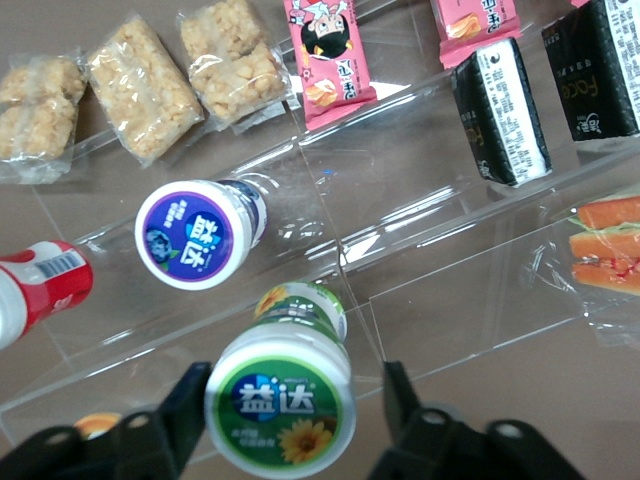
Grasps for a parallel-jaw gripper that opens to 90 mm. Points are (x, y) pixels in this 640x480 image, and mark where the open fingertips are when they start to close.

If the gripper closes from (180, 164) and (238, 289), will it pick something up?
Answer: Yes

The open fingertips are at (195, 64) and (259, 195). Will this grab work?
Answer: No

